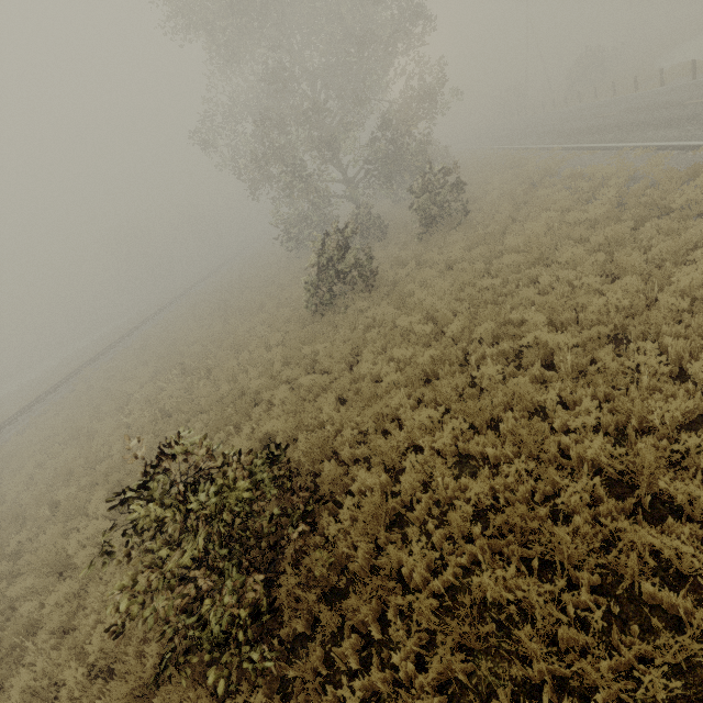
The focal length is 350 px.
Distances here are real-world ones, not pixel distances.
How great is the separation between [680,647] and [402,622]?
280cm

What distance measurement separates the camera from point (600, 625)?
135 inches

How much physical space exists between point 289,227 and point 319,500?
2052 centimetres

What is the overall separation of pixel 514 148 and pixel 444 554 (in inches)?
1229

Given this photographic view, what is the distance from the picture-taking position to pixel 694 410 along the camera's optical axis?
4871mm

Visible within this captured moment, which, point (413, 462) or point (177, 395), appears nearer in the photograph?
point (413, 462)

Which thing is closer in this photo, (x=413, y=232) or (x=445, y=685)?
(x=445, y=685)

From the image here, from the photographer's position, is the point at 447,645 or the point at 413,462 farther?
the point at 413,462

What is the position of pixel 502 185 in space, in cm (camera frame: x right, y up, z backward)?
(804, 886, -1872)

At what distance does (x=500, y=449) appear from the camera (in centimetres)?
562

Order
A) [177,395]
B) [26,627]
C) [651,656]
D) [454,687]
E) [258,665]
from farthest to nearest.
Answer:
[177,395] > [26,627] > [258,665] > [454,687] > [651,656]

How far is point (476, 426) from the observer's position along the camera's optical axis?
21.5 feet

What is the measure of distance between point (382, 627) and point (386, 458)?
2546 mm

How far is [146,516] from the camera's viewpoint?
4559 millimetres

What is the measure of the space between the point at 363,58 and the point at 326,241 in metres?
13.6

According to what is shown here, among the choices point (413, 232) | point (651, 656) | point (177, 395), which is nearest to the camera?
point (651, 656)

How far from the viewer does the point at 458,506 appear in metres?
5.10

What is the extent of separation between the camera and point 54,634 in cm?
682

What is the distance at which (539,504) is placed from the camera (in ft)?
15.8

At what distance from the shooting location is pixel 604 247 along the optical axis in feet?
30.7

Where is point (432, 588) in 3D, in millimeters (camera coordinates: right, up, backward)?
(999, -2928, -4348)

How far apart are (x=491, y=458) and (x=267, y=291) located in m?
20.0
